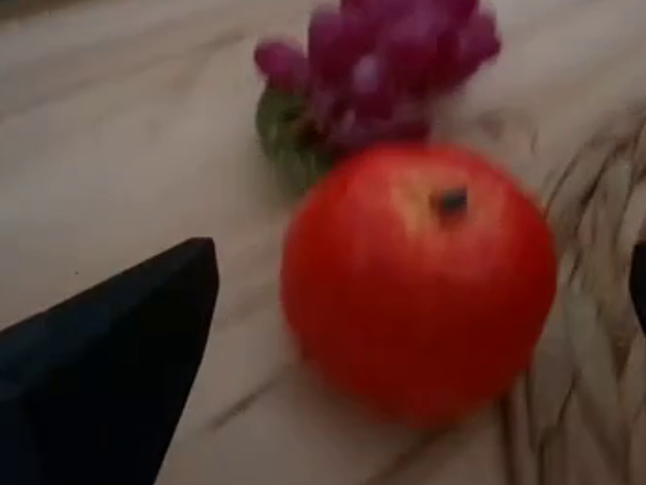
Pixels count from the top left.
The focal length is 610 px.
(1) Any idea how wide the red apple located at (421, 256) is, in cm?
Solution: 6.9 centimetres.
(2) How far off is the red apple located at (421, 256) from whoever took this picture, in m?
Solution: 0.141 metres.
